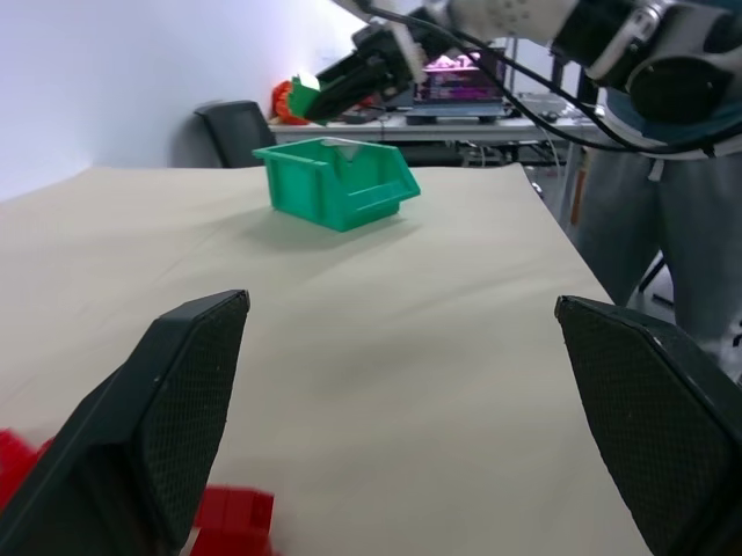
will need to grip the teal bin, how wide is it 179 millimeters
